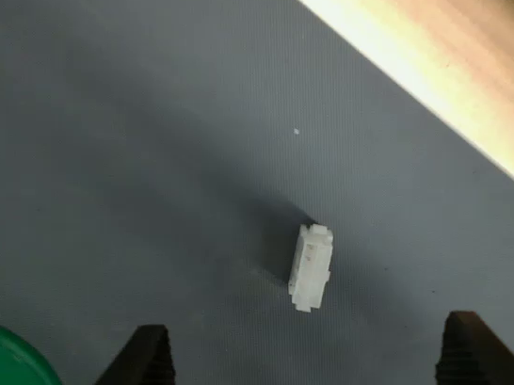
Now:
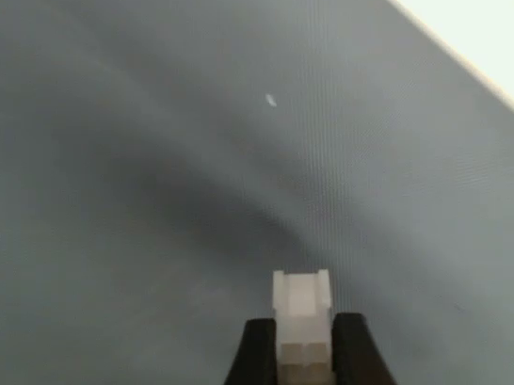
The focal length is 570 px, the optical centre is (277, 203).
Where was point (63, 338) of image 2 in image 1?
[141, 302]
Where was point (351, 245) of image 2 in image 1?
[351, 238]
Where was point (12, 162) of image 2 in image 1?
[122, 170]
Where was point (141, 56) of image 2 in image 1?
[215, 102]
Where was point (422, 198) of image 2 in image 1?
[401, 205]
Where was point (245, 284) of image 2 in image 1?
[274, 265]
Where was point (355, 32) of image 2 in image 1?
[355, 91]
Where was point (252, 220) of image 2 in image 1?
[282, 217]
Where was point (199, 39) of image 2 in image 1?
[253, 92]
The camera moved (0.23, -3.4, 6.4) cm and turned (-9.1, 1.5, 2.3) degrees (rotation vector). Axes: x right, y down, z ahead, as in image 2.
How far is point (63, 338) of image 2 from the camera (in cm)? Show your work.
In image 1: (141, 302)
Lens distortion: small
With the camera's turn undone = (141, 302) rotated by (9.1, -1.5, -2.3) degrees = (130, 216)
Disparity in y = 216 − 338 = -122 px
Pixels from centre = 216 − 203 = 13 px
Depth = (focal length × move down − pixels from centre × move ahead) ÷ disparity = (570 × (-3.4) − 13 × 6.4) ÷ (-122) = (-1938 − 83.2) ÷ (-122) = -2021.2 ÷ (-122) = 16.6 cm
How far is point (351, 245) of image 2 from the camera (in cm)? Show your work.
In image 1: (351, 238)
Lens distortion: small
With the camera's turn undone = (351, 238) rotated by (9.1, -1.5, -2.3) degrees = (336, 145)
Disparity in y = 145 − 245 = -100 px
Pixels from centre = 145 − 203 = -58 px
Depth = (focal length × move down − pixels from centre × move ahead) ÷ disparity = (570 × (-3.4) − (-58) × 6.4) ÷ (-100) = (-1938 − (-371.2)) ÷ (-100) = -1566.8 ÷ (-100) = 15.7 cm
